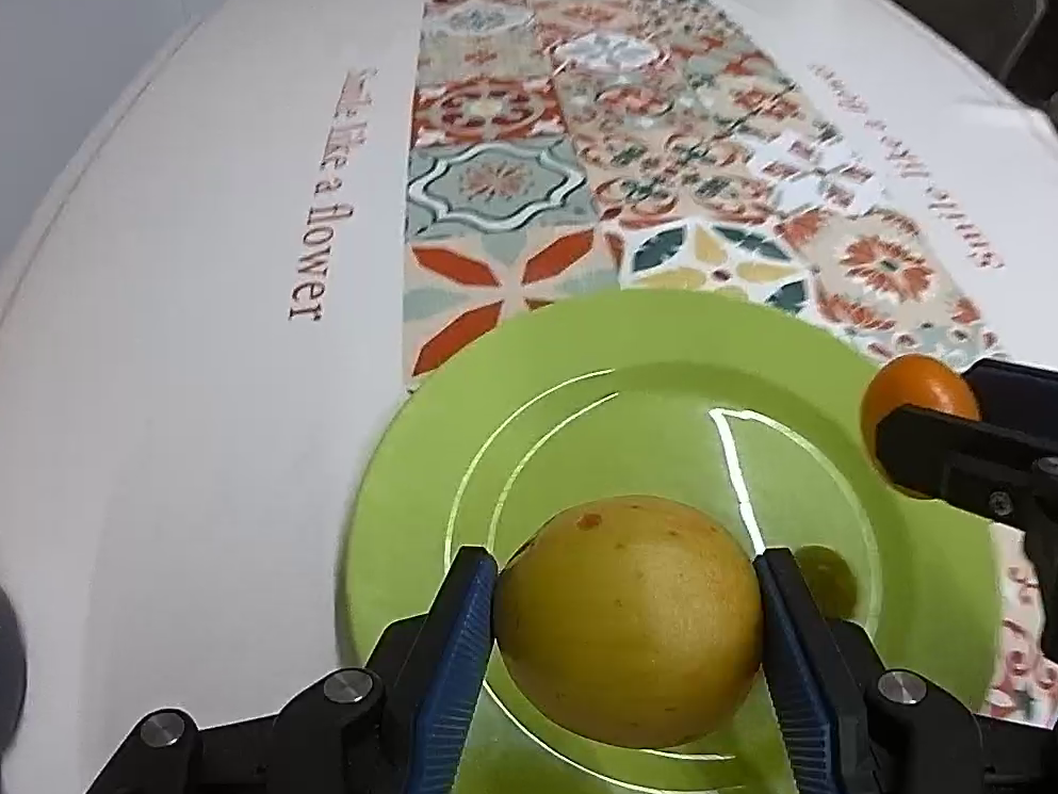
Is the large yellow pear more than 9.7cm in width? Return a boolean.
false
Give me the depth of the green plate. In cm, please.
25.0cm
